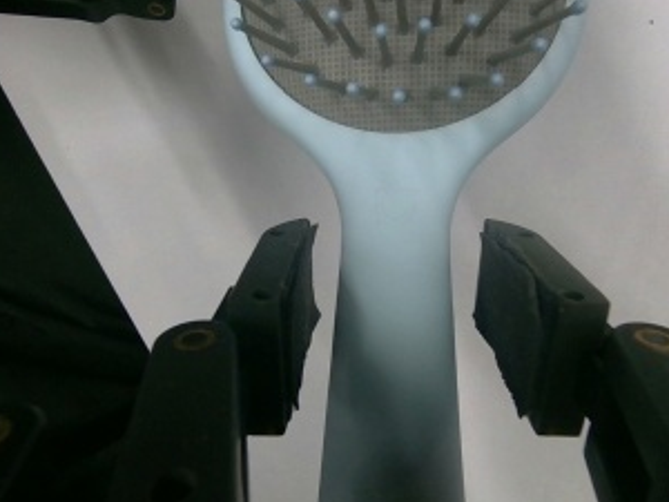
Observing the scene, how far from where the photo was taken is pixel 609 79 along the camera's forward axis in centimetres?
15.9

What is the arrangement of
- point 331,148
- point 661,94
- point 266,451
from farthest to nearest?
1. point 266,451
2. point 661,94
3. point 331,148

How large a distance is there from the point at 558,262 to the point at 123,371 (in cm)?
24.4

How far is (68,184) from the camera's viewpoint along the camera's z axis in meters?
0.198

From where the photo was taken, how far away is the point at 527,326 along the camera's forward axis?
0.262 feet

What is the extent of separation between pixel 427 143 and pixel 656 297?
12.1 centimetres

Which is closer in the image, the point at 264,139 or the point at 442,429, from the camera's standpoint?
the point at 442,429

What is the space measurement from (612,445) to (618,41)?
0.477ft

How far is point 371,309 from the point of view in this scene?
8.8 centimetres

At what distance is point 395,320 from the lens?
0.287 ft

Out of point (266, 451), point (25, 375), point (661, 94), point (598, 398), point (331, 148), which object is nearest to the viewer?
point (598, 398)

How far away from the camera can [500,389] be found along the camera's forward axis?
0.563ft

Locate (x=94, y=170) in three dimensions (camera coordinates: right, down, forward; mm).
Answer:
(-94, -32, 195)

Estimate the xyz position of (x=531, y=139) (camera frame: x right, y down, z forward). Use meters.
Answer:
(0.069, -0.039, 0.165)

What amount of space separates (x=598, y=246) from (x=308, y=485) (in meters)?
0.138

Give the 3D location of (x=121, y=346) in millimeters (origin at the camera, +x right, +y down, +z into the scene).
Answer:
(-115, 52, 269)

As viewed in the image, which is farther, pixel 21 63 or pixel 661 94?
pixel 21 63

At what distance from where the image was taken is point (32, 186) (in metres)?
0.260

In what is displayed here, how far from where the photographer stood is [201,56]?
0.185 meters

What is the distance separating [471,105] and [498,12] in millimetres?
17

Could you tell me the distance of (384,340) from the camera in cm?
8.7

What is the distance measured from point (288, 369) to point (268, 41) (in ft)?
0.199

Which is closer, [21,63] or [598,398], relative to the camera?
[598,398]
